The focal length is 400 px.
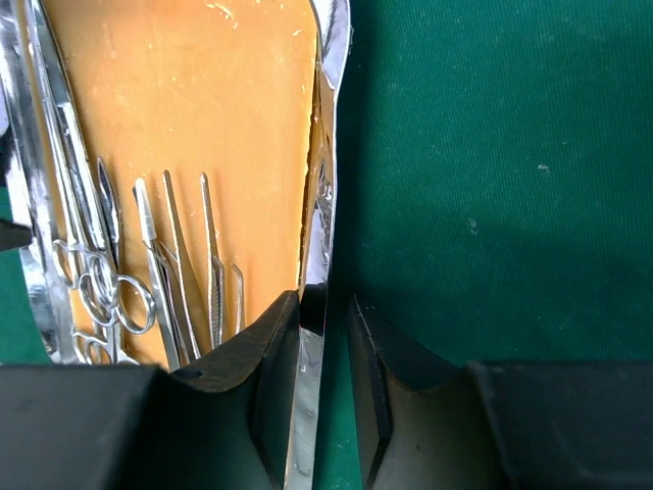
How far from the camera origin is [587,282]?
0.109 m

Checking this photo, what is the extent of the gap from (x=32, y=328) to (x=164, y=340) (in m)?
0.155

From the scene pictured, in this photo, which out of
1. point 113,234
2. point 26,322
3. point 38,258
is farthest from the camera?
point 26,322

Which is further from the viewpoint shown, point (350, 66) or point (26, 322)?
point (26, 322)

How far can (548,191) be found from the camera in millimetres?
106

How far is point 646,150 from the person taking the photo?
94mm

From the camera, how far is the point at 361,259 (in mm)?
140

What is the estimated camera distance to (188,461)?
1.47 inches

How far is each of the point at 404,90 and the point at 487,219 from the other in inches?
1.75

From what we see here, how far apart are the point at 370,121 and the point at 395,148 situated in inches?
0.44

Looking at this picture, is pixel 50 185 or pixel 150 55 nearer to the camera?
pixel 150 55

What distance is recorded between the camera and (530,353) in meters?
0.123

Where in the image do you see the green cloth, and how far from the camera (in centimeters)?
[490, 184], 11.3 centimeters

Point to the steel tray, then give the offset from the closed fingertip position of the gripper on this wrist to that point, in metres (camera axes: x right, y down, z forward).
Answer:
(329, 153), offset (0.004, -0.047, -0.023)

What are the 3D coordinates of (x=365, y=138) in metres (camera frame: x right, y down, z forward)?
(0.013, -0.033, 0.125)

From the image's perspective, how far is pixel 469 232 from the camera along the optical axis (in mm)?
120

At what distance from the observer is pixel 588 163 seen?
10.0 cm

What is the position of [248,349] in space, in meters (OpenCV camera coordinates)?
(-0.017, 0.023, 0.088)

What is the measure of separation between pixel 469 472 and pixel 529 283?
94mm
